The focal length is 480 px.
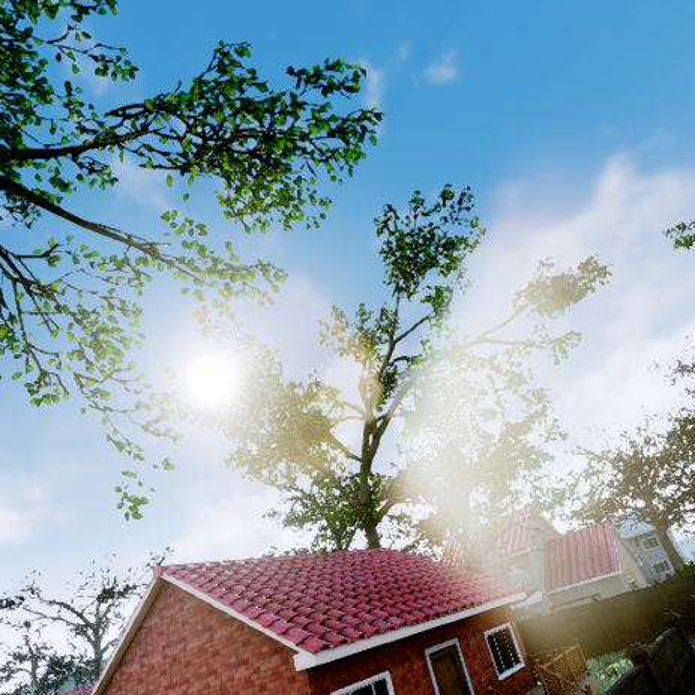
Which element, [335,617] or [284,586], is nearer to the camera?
[335,617]

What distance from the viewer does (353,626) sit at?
10569mm

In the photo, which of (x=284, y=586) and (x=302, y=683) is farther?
(x=284, y=586)

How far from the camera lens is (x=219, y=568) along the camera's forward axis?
13852 mm

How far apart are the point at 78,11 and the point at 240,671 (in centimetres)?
2016

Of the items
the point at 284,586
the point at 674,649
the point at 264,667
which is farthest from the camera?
the point at 284,586

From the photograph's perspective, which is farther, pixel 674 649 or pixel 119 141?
pixel 119 141

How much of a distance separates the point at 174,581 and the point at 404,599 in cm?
635

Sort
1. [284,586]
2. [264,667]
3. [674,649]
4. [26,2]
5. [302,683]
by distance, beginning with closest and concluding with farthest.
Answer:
[674,649]
[302,683]
[264,667]
[284,586]
[26,2]

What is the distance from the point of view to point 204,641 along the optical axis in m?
11.8

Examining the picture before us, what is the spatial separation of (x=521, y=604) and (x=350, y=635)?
78.1ft

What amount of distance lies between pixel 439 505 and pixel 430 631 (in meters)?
12.1

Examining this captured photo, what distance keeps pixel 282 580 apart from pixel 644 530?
61362 millimetres

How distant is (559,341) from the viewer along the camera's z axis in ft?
98.9

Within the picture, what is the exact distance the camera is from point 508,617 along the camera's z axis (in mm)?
15715

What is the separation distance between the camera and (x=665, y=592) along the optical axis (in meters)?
19.5

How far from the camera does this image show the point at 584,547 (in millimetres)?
32053

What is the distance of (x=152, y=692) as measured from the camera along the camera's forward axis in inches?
501

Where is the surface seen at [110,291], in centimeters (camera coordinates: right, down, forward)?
(-741, -162, 1612)

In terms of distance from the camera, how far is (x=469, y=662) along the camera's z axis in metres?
13.0

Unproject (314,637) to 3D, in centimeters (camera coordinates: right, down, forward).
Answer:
(-69, 618, 965)

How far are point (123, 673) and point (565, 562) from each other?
2925cm

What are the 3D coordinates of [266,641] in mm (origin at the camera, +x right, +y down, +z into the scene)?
(-1816, 6688, 10356)
